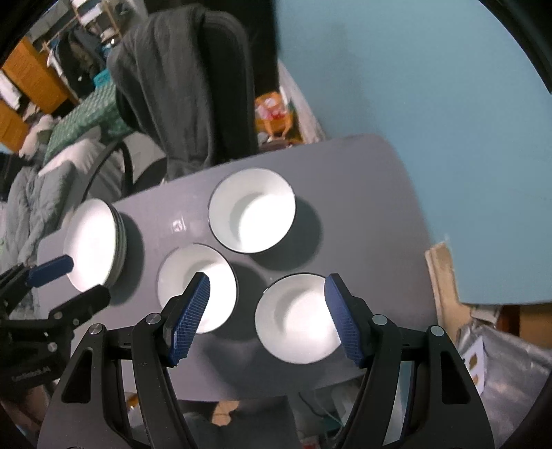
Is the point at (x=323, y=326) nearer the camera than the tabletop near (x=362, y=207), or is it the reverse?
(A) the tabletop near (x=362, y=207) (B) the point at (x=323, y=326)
B
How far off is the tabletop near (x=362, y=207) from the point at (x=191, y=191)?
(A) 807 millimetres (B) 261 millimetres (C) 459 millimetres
B
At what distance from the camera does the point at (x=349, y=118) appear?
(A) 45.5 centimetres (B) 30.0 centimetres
A
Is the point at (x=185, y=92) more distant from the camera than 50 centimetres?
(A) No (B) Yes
A
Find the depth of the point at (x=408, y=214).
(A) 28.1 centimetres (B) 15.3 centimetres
A
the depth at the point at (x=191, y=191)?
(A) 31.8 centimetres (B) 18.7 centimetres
A
